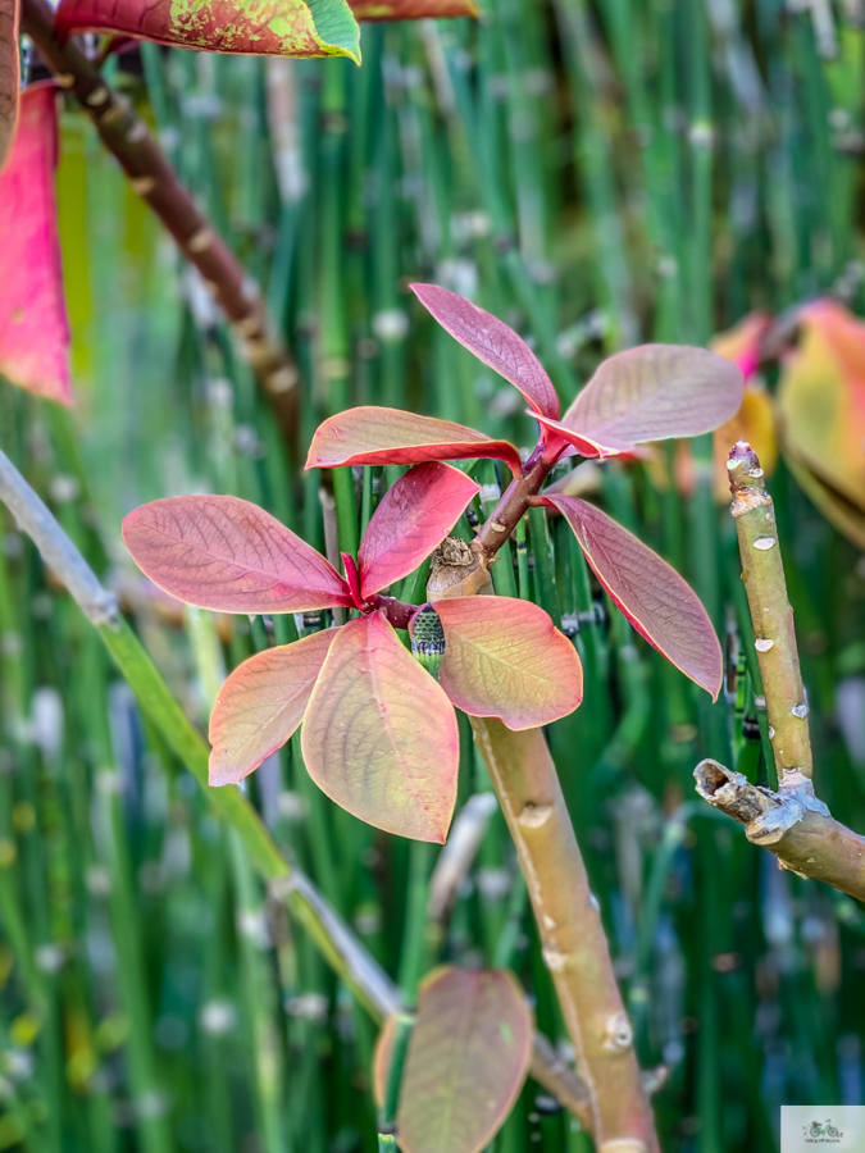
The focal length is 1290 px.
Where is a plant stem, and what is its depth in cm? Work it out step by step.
Pixel: (572, 933)
Edges: (499, 721), (637, 1152)
Size in pixels = √((637 - 499)² + (1152 - 721)²) = 453 px
Physical size ≈ 13.3 cm
Distance from the camera = focal length · physical size / size in pixels = 1290 · 13.3 / 453 = 37.9 cm
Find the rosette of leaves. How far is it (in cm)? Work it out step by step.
Pixel: (358, 657)
Edges: (127, 519), (546, 723)
Size in pixels = √((546 - 127)² + (723 - 519)²) = 466 px
Physical size ≈ 11.8 cm
Distance from the camera = focal length · physical size / size in pixels = 1290 · 11.8 / 466 = 32.7 cm
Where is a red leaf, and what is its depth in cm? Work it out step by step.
Pixel: (228, 557)
Edges: (123, 524), (349, 593)
Size in pixels = √((349 - 123)² + (593 - 524)²) = 236 px
Physical size ≈ 6.2 cm
Distance from the camera = focal length · physical size / size in pixels = 1290 · 6.2 / 236 = 33.9 cm
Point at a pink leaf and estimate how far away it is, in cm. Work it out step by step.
Pixel: (383, 733)
Edges: (345, 625), (417, 838)
Size in pixels = √((417 - 345)² + (838 - 625)²) = 225 px
Physical size ≈ 5.5 cm
Distance from the camera = focal length · physical size / size in pixels = 1290 · 5.5 / 225 = 31.5 cm
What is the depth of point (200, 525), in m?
0.341
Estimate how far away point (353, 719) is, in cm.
32.0
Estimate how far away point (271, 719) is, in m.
0.329
